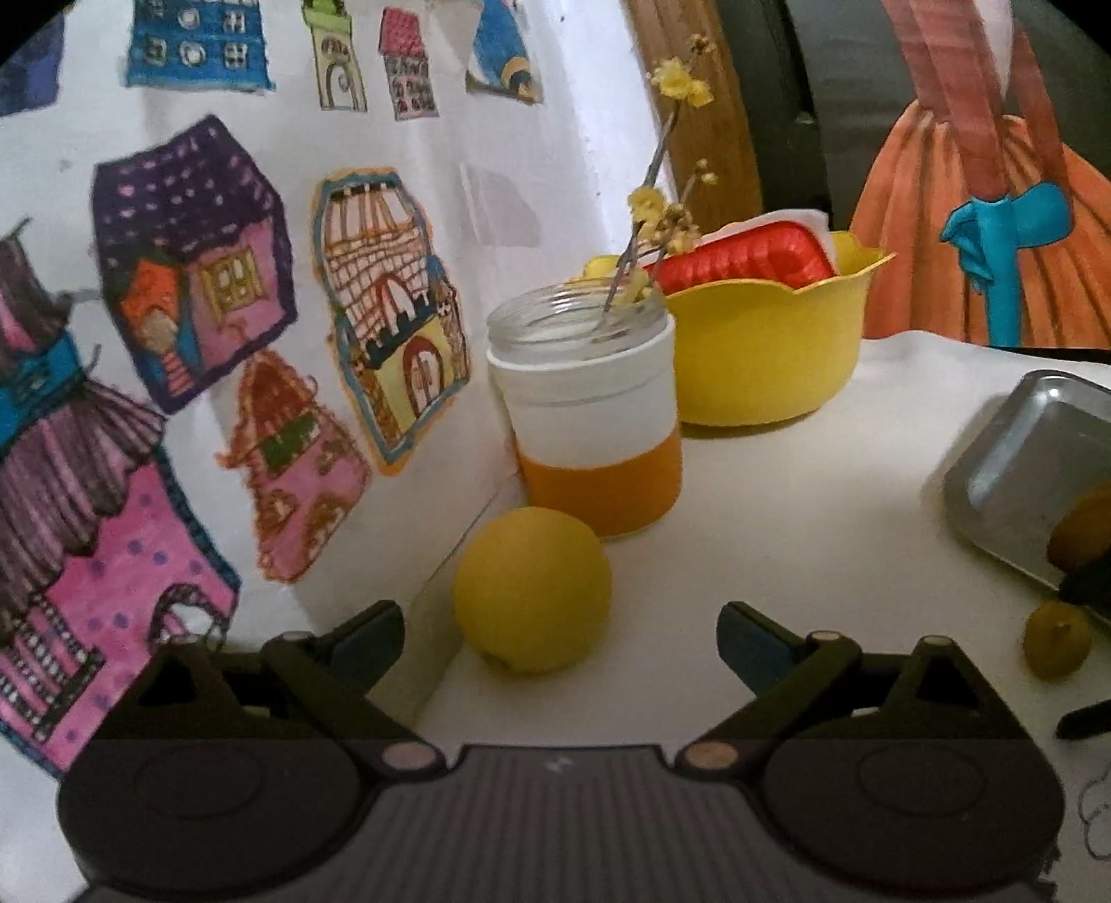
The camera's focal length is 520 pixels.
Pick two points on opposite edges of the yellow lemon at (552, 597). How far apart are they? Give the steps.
Real span ~ 5.5 cm
Endpoints: (458, 566), (610, 616)
Apparent span = sqrt((610 - 458)**2 + (616 - 566)**2) = 160 px
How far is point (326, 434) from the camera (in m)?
0.13
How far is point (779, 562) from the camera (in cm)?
20.2
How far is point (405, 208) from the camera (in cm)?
17.3
